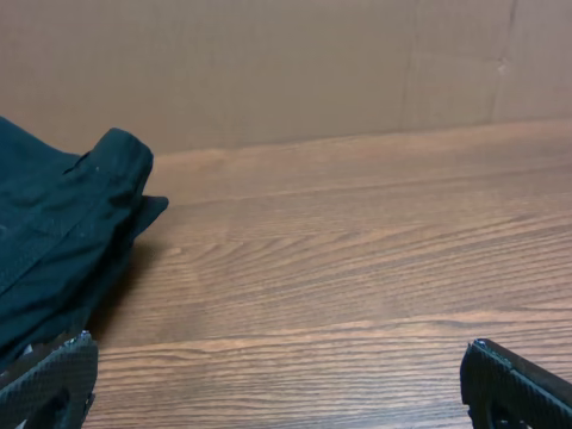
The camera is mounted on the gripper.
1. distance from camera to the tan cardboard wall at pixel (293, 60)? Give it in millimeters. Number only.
556
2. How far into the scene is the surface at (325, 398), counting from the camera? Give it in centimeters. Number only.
25.7
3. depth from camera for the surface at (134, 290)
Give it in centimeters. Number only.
35.5
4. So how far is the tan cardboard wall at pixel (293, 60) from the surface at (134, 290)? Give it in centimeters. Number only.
38.6
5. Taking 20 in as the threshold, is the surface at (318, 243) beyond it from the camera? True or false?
false
